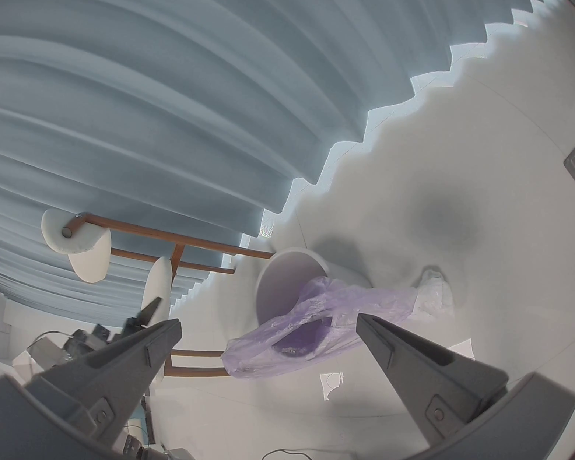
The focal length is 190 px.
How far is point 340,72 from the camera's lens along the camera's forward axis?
450mm

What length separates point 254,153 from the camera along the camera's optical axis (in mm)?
603

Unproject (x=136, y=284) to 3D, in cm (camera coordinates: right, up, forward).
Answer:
(-97.9, -35.9, 99.5)

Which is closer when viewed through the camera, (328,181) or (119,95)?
(119,95)

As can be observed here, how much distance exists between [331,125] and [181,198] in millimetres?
559

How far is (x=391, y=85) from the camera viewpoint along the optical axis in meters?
0.445

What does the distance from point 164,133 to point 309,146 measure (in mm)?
450

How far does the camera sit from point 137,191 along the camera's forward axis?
1.649 ft

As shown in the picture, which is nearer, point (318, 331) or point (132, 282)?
point (318, 331)

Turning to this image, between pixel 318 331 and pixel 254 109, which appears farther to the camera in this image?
pixel 254 109

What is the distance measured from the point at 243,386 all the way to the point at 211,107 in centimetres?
101.1

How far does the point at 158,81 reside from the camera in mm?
288

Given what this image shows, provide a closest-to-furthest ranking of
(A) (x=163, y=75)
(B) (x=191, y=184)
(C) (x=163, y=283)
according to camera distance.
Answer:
(A) (x=163, y=75) < (C) (x=163, y=283) < (B) (x=191, y=184)

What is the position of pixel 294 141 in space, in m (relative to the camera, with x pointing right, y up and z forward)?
(0.024, 0.274, 0.564)

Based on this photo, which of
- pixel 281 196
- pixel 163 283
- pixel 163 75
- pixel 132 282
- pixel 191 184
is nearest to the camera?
pixel 163 75

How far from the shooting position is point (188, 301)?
1291 millimetres

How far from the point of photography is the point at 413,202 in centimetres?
44.9

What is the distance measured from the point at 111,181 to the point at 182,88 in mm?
378

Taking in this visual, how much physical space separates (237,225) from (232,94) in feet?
1.602

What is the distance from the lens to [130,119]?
1.191 ft

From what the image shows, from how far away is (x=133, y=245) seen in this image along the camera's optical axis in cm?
70.7

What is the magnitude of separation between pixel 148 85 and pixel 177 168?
0.784 feet

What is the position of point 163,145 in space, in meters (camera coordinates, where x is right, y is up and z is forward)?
(-0.343, 0.239, 0.441)
